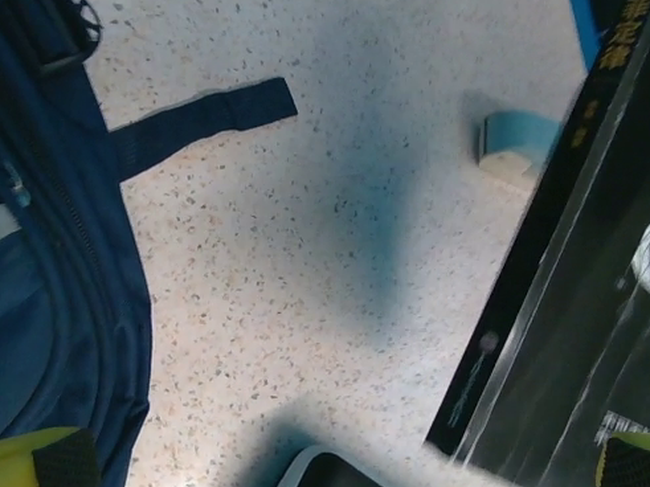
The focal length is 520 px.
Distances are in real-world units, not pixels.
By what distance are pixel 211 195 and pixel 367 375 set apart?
15.1 cm

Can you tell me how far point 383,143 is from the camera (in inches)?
14.61

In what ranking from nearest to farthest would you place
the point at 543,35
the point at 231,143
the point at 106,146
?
the point at 106,146 → the point at 231,143 → the point at 543,35

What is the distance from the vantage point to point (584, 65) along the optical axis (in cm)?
56.9

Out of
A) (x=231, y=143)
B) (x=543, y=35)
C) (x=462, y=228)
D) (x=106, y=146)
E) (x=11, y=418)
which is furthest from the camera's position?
(x=543, y=35)

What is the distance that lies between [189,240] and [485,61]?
323 millimetres

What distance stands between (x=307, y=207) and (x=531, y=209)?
16.4cm

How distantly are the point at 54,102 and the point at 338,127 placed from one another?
0.18 metres

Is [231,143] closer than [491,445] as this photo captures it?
No

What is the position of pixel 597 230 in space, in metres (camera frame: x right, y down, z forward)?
(0.093, -0.004, 0.172)

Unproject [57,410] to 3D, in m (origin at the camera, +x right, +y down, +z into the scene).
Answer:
(-0.094, 0.059, 0.179)

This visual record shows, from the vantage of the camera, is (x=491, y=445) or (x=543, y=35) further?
(x=543, y=35)

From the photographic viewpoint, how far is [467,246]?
41.1 centimetres

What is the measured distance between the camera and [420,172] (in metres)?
0.39

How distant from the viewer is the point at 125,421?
0.663 feet

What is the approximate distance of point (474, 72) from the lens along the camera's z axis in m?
0.45

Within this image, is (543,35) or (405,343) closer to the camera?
(405,343)

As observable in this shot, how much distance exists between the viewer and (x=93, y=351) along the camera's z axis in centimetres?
18.6

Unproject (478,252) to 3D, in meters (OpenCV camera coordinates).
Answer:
(0.125, 0.007, 0.418)

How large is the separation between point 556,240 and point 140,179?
0.652ft

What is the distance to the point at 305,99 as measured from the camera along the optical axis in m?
0.34

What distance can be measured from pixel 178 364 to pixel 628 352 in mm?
203

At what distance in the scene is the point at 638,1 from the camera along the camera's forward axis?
0.18 metres
